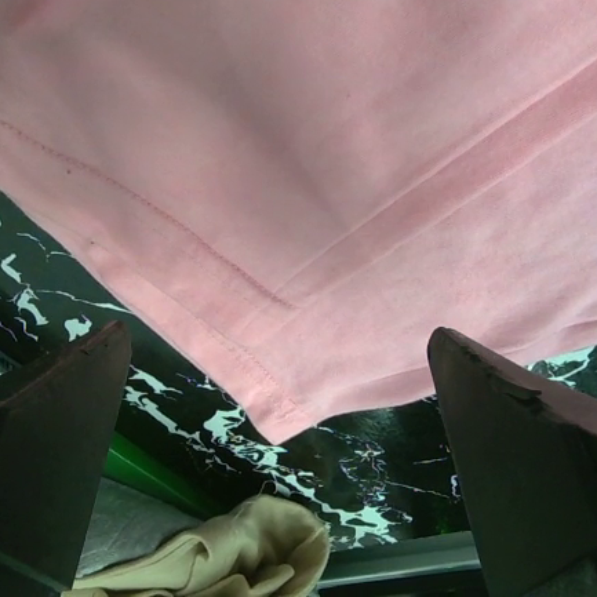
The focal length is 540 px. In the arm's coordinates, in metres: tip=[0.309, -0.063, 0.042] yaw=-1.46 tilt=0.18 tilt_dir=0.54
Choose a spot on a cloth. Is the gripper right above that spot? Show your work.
Cloth: at (266, 549)
Going straight down, the gripper lands at: (287, 270)
Error right in the image ~ -0.008 m
Error up in the image ~ -0.183 m
Image right, in the arm's axes = (cos(yaw), sin(yaw)) = (cos(-1.46), sin(-1.46)) = (0.111, -0.994)
Image up, in the arm's axes = (-sin(yaw), cos(yaw)) = (0.994, 0.111)
Move = error right * image right + error up * image up = -0.008 * (0.111, -0.994) + (-0.183) * (0.994, 0.111) = (-0.183, -0.012) m
Target = tip + move = (0.309, -0.063) + (-0.183, -0.012) = (0.126, -0.075) m
Length of the move = sqrt((-0.183)**2 + (-0.012)**2) = 0.183 m
Lined up (within 0.02 m)? 0.183 >= 0.02, so no
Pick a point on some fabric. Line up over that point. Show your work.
Fabric: at (326, 149)
Going straight down, the gripper lands at: (287, 270)
Error right in the image ~ 0.010 m
Error up in the image ~ 0.043 m
Image right, in the arm's axes = (cos(yaw), sin(yaw)) = (cos(-1.46), sin(-1.46)) = (0.111, -0.994)
Image up, in the arm's axes = (-sin(yaw), cos(yaw)) = (0.994, 0.111)
Move = error right * image right + error up * image up = 0.010 * (0.111, -0.994) + 0.043 * (0.994, 0.111) = (0.044, -0.005) m
Target = tip + move = (0.309, -0.063) + (0.044, -0.005) = (0.353, -0.068) m
Length of the move = sqrt(0.044**2 + (-0.005)**2) = 0.044 m
Already lined up (within 0.02 m)? 0.044 >= 0.02, so no
